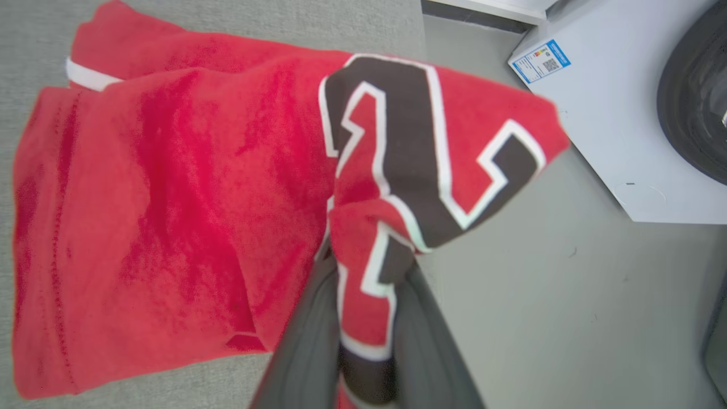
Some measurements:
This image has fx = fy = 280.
From the camera, how far is the spot at pixel (533, 16) in centimeters? Leave out the unit.
61.0
Work out how far the spot at pixel (202, 243) is from the camera's viewpoint. (Unit: centimeters) Leave out the unit.
12.0
Depth to the spot at pixel (237, 378), please. (Unit: centimeters) Leave out the unit.
15.1
Find the real distance, not the image one, between the spot at pixel (494, 36) and the spot at pixel (202, 243). (Unit: centimeters) Leave out the unit.
78.3
How distant is the spot at pixel (322, 24) from the spot at pixel (237, 378) in centimeters? Leave out the unit.
22.0
For the spot at pixel (322, 24) and the spot at pixel (199, 203), which is farther from the camera?
spot at pixel (322, 24)
camera to the spot at pixel (494, 36) distance pls
(Unit: centimeters) Leave out the unit.
65.9
Checking: how far is the spot at pixel (209, 243) from my camera right now in centimeters? Leave out the unit.
12.1
